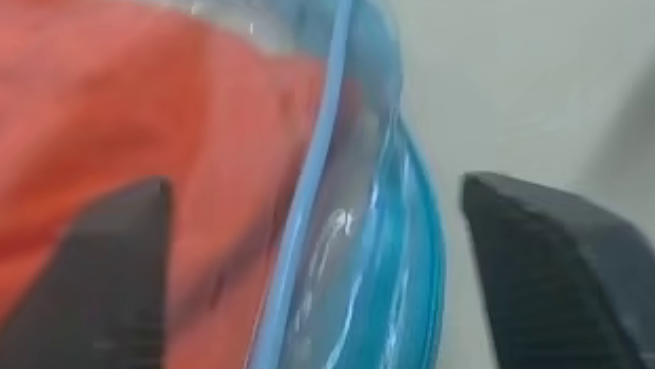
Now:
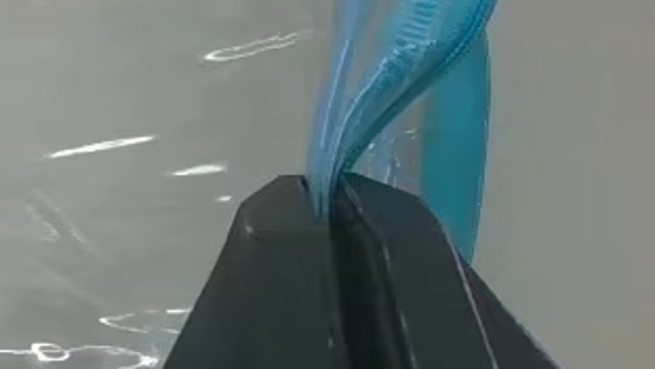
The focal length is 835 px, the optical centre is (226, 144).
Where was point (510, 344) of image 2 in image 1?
on the gripper
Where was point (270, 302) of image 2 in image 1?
on the gripper
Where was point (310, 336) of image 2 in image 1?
on the gripper
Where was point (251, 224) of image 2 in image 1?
on the gripper
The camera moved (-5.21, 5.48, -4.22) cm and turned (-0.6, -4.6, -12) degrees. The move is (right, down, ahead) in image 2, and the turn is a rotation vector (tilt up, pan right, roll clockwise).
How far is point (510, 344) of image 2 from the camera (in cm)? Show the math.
Same point in image 1: it moves with the camera, so can't triangulate
Depth by eye ~ 6.6 cm
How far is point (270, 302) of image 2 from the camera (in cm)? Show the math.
Same point in image 1: it moves with the camera, so can't triangulate
Depth by eye ~ 6.7 cm
